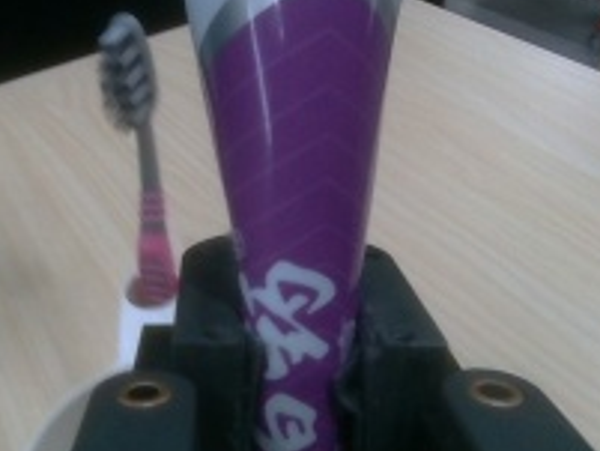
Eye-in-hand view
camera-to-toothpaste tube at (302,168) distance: 77 mm
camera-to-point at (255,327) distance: 82 mm
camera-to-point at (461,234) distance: 387 mm
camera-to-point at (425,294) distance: 350 mm
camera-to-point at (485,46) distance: 569 mm
